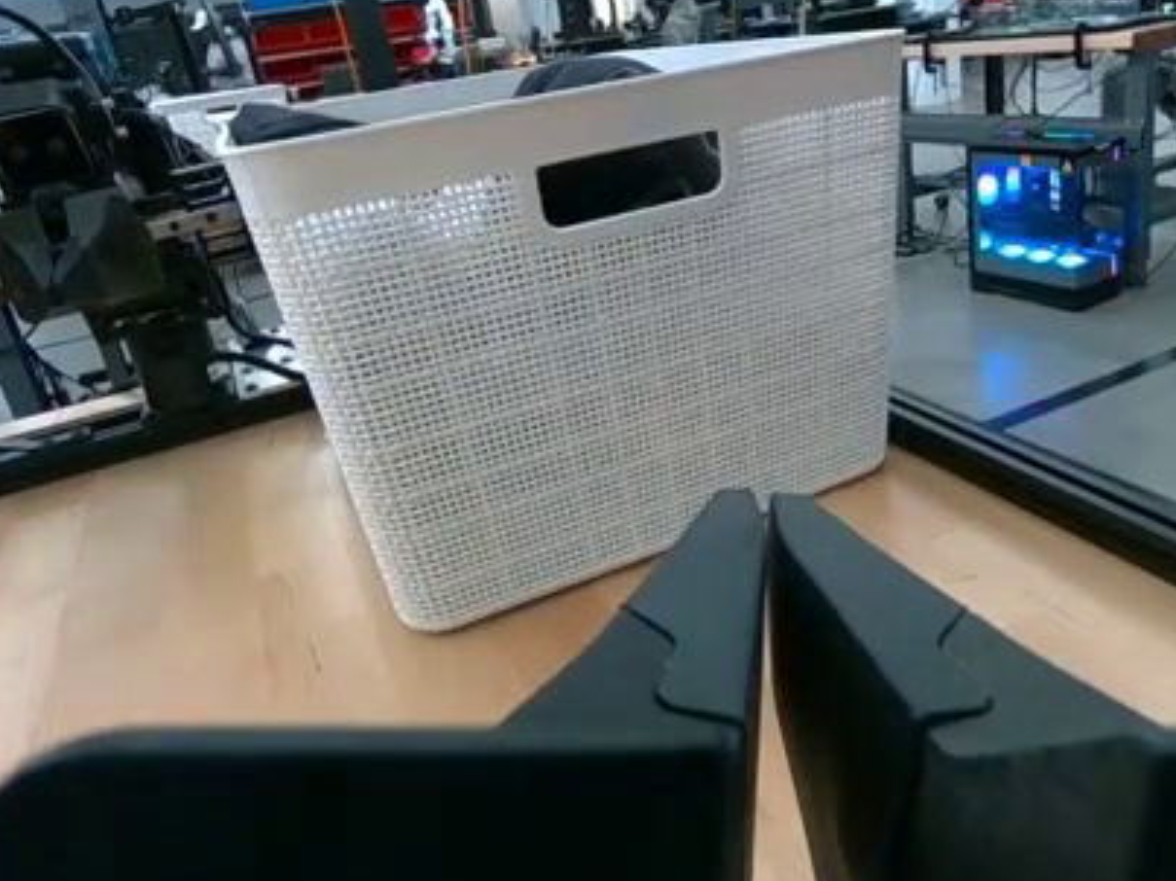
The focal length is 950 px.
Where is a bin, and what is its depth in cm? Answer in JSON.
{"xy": [573, 374], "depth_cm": 41.2}
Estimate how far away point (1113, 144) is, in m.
3.083
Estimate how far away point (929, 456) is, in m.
0.511
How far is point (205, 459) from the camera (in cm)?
66.1
